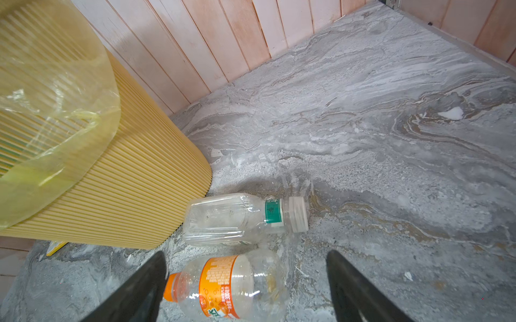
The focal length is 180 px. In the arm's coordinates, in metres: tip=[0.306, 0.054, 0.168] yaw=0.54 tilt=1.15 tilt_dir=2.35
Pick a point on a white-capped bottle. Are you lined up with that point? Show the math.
White-capped bottle: pixel (235, 218)
Where the gripper would land if lowered straight down: (311, 282)
Offset right in the picture ≈ -0.070 m
Offset up in the picture ≈ 0.062 m
Picture right, in the arm's axes = (cos(yaw), sin(yaw)) = (cos(0.54), sin(0.54)) = (0.858, 0.514)
Picture up, in the arm's axes = (-sin(yaw), cos(yaw)) = (-0.514, 0.858)
Move = offset right × picture right + offset up × picture up = -0.070 × (0.858, 0.514) + 0.062 × (-0.514, 0.858) = (-0.092, 0.017) m
Goal = tip + move = (0.306, 0.054) + (-0.092, 0.017) = (0.214, 0.071) m
Length of the move = √((-0.092)² + 0.017²) = 0.094 m
Lined up (within 0.02 m)? 0.094 ≥ 0.02, so no
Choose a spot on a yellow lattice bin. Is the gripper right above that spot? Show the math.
Yellow lattice bin: pixel (124, 206)
Where the gripper would land if lowered straight down: (311, 282)
Offset right in the picture ≈ -0.208 m
Offset up in the picture ≈ 0.078 m
Picture right, in the arm's axes = (cos(yaw), sin(yaw)) = (cos(0.54), sin(0.54)) = (0.858, 0.514)
Picture up, in the arm's axes = (-sin(yaw), cos(yaw)) = (-0.514, 0.858)
Move = offset right × picture right + offset up × picture up = -0.208 × (0.858, 0.514) + 0.078 × (-0.514, 0.858) = (-0.219, -0.040) m
Goal = tip + move = (0.306, 0.054) + (-0.219, -0.040) = (0.087, 0.014) m
Length of the move = √((-0.219)² + (-0.040)²) = 0.223 m
Lined up (within 0.02 m)? 0.223 ≥ 0.02, so no
